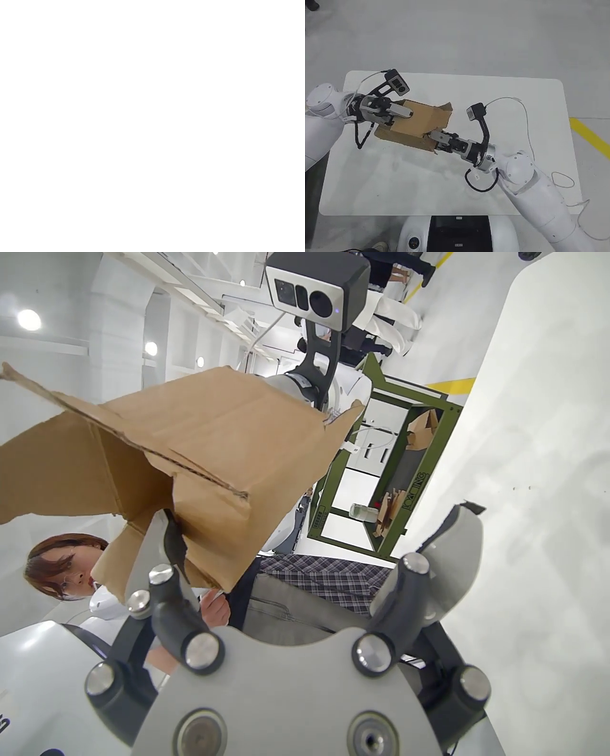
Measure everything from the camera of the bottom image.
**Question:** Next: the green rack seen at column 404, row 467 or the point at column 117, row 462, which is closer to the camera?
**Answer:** The point at column 117, row 462

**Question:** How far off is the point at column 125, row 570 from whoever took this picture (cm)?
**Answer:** 13.1 cm

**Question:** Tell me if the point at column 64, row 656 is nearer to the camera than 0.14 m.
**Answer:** No

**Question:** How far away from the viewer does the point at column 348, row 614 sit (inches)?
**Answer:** 24.2 in

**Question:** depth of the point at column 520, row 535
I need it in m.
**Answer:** 0.264 m

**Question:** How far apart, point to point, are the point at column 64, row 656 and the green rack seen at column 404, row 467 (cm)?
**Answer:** 114.1 cm

